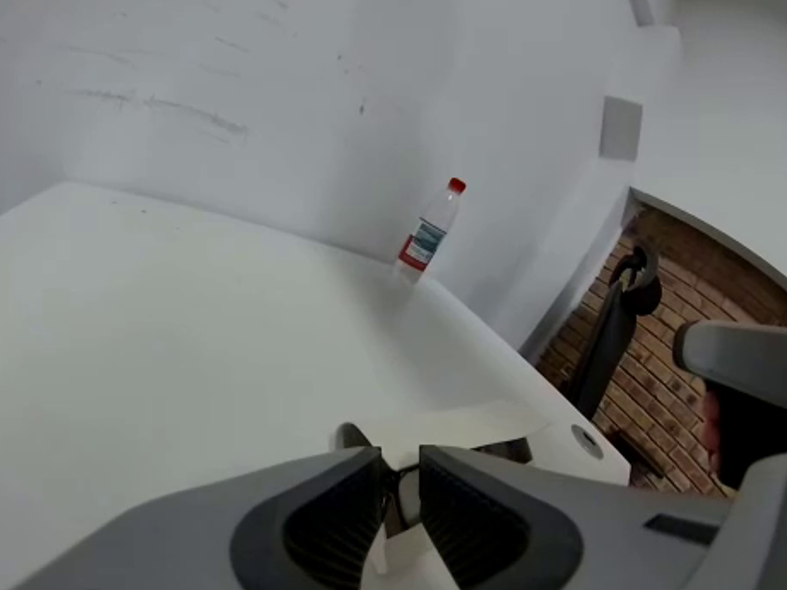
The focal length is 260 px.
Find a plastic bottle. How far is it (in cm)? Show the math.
Location: (435, 221)
Edges: (403, 276), (458, 180)
Size in the image = sqrt((458 - 403)^2 + (276 - 180)^2) = 111 px
Real size: about 22.1 cm
Distance from the camera = focal length * real size / size in the image = 260 * 22.1 / 111 = 51.8 cm
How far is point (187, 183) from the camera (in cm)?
31.5
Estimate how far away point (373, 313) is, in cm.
34.1
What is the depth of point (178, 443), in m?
0.103
